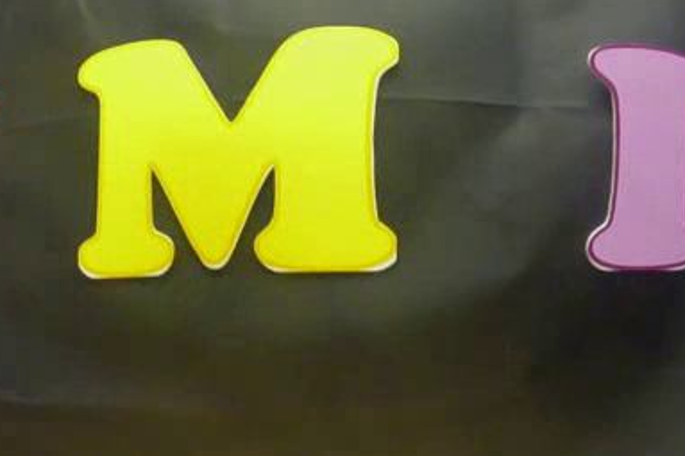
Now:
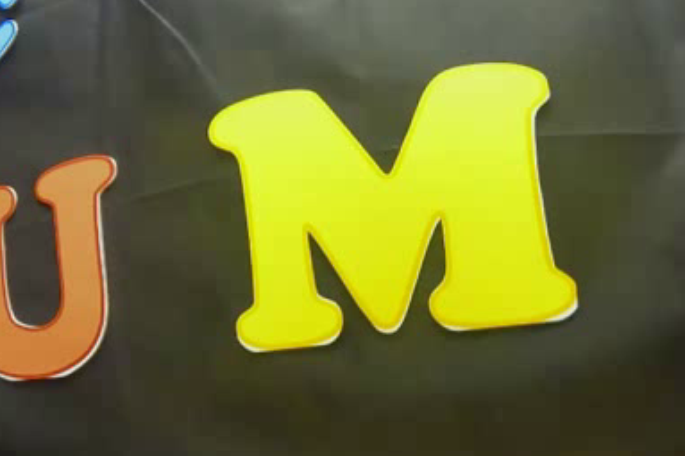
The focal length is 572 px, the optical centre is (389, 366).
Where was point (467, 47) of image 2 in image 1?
[334, 11]
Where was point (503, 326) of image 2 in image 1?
[322, 271]
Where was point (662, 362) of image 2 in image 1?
[476, 322]
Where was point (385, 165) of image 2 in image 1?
[231, 113]
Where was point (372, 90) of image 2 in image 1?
[232, 44]
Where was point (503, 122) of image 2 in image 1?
[348, 82]
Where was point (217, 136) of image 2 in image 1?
[85, 78]
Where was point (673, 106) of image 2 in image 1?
[523, 80]
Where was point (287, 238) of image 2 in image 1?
[132, 175]
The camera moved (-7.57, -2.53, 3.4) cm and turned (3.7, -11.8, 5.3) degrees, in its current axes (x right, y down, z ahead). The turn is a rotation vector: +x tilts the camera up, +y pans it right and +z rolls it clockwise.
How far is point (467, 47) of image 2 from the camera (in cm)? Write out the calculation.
In image 1: (334, 11)
Lens distortion: too large to triangulate
Depth by eye ~ 52.0 cm
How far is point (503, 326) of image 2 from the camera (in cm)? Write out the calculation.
In image 1: (322, 271)
Lens distortion: too large to triangulate
Depth by eye ~ 58.0 cm
